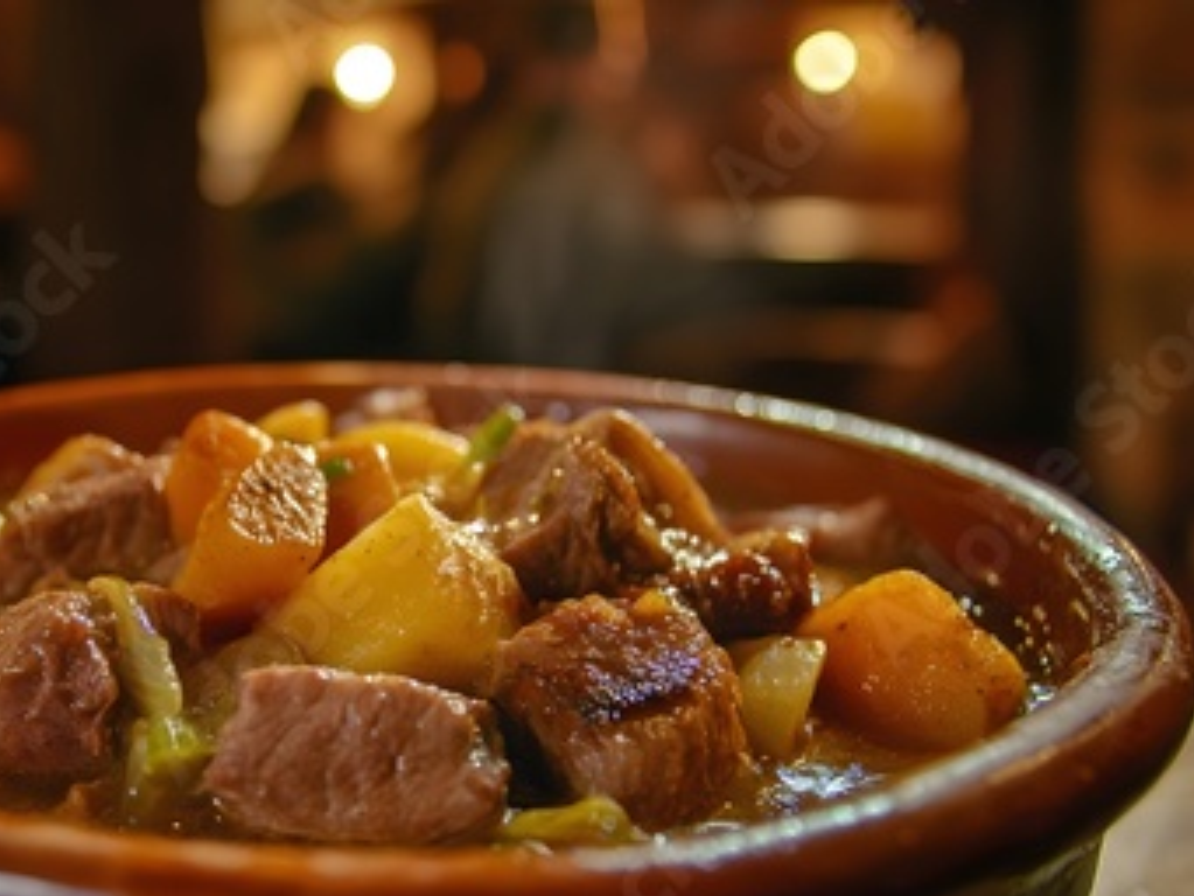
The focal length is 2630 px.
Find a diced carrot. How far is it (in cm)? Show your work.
Position in the image: (912, 666)
Opposite edges: (807, 617), (1017, 712)
Apparent size = sqrt((1017 - 807)^2 + (712 - 617)^2) = 230 px
Physical size: about 3.0 cm
Distance = focal length * physical size / apparent size = 2630 * 3.0 / 230 = 34.3 cm
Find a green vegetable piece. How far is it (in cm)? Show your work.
Position in the image: (572, 824)
Opposite edges: (498, 831), (646, 834)
Apparent size = sqrt((646 - 498)^2 + (834 - 831)^2) = 148 px
Physical size: about 1.7 cm
Distance = focal length * physical size / apparent size = 2630 * 1.7 / 148 = 30.2 cm
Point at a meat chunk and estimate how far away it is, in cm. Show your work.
Position in the image: (355, 761)
Opposite edges: (218, 747), (505, 771)
Apparent size = sqrt((505 - 218)^2 + (771 - 747)^2) = 288 px
Physical size: about 3.4 cm
Distance = focal length * physical size / apparent size = 2630 * 3.4 / 288 = 31.0 cm
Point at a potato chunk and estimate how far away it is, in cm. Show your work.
Position in the image: (407, 603)
Opposite edges: (267, 617), (519, 596)
Apparent size = sqrt((519 - 267)^2 + (617 - 596)^2) = 253 px
Physical size: about 3.2 cm
Distance = focal length * physical size / apparent size = 2630 * 3.2 / 253 = 33.3 cm
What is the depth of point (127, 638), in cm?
33.6
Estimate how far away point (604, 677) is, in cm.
31.8
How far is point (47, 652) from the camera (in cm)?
32.9
